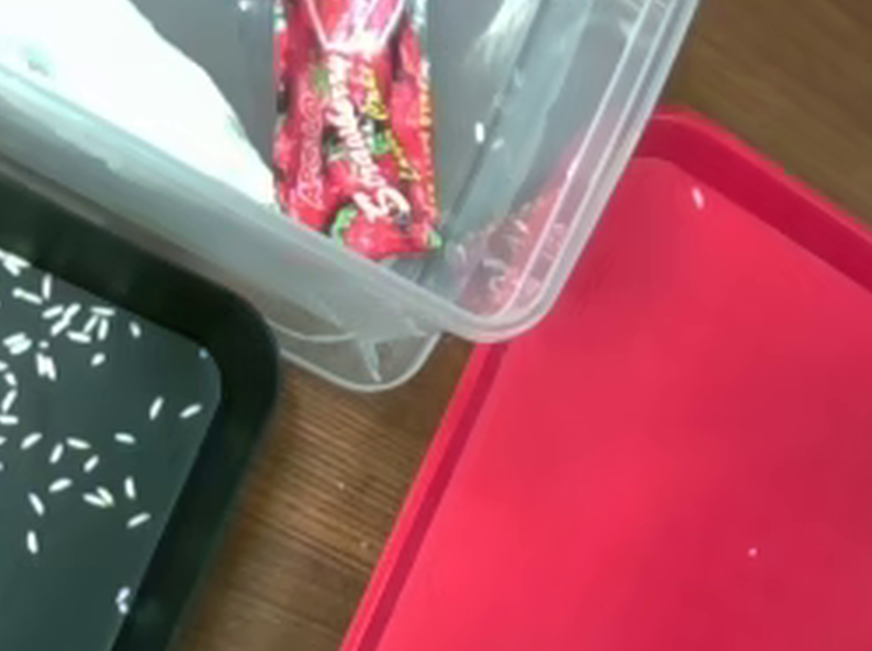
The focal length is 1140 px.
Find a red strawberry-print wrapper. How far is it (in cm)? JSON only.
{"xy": [351, 152], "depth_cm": 35.7}
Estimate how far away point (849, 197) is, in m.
0.447
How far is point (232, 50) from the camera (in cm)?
35.5
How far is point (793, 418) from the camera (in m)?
0.430
